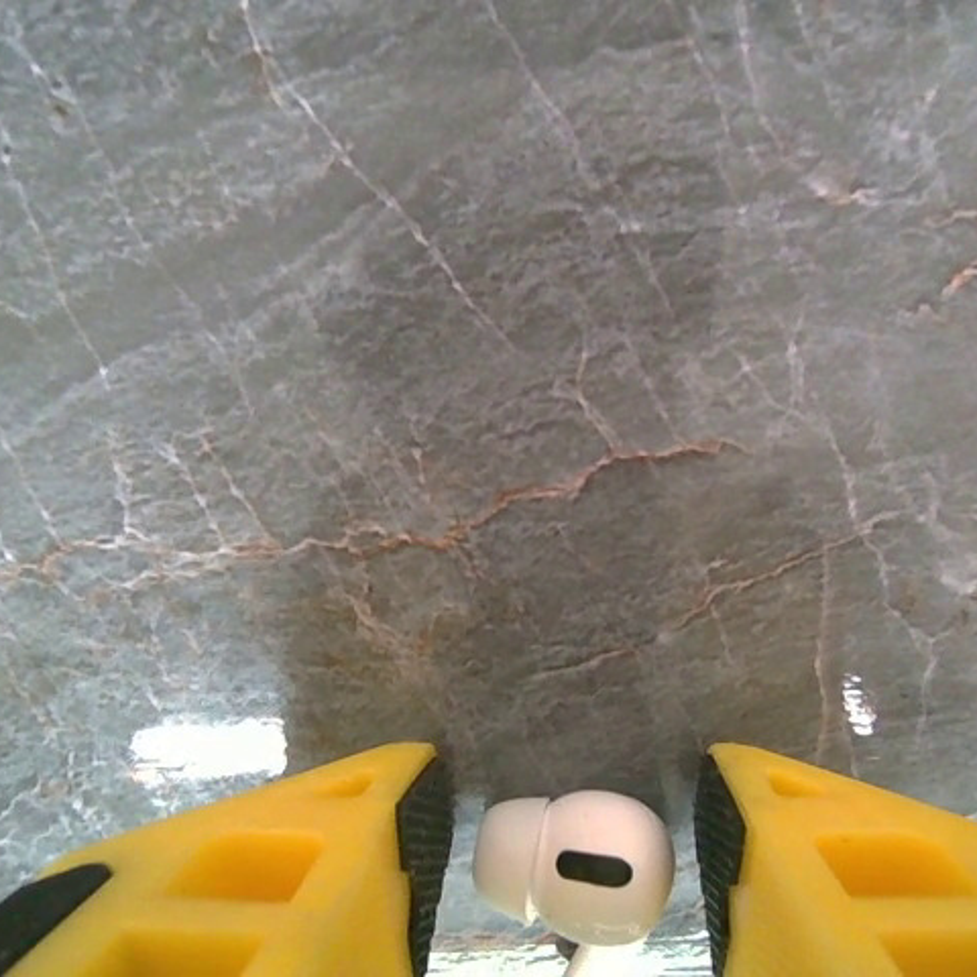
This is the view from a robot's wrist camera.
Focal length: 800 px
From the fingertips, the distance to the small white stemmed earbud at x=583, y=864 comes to 0.01m.
